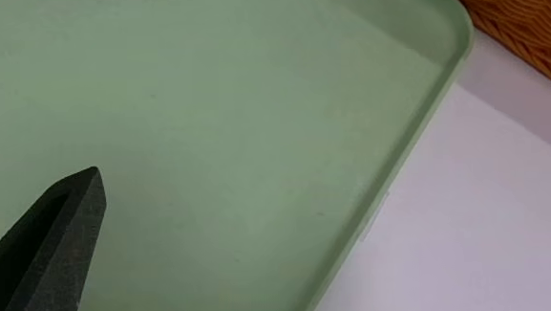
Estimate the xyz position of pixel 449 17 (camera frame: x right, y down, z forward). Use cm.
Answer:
(9.6, -7.5, 35.0)

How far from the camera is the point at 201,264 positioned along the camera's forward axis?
0.827 feet

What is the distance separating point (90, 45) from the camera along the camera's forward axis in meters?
0.29

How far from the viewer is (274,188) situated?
0.910 feet

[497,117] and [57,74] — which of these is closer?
[57,74]

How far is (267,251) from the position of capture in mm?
261

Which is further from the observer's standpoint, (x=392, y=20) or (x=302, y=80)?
(x=392, y=20)

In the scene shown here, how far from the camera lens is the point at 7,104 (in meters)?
0.27

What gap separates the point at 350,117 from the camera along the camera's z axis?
30.6 centimetres

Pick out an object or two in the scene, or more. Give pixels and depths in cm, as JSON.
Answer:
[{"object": "bare green tray", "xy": [50, 57], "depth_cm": 28.7}]

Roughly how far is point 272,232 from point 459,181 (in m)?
0.10

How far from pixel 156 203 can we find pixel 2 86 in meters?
0.09

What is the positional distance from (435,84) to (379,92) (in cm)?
3.3

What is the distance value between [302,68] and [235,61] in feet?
0.11

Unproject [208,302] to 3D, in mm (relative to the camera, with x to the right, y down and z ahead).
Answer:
(-27, 59, 245)

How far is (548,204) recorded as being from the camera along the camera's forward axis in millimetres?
308

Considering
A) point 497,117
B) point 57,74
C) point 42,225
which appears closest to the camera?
point 42,225

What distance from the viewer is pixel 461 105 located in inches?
12.98
